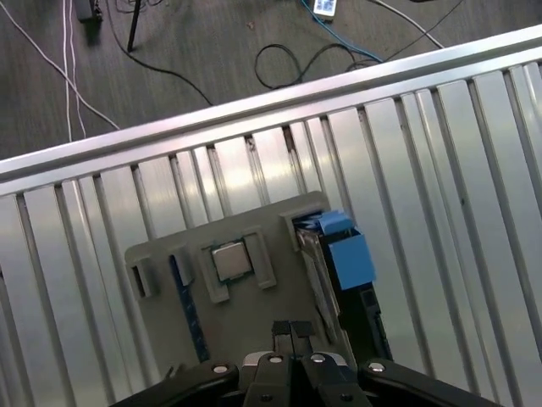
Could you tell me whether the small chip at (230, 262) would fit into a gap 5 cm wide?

Yes

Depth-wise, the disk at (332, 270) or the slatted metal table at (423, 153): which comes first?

The disk

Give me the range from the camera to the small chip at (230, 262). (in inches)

12.6 in

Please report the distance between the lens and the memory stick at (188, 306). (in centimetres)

31.5 cm

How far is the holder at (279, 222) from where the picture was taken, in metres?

0.332 m

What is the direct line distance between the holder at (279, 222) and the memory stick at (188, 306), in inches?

4.6 in

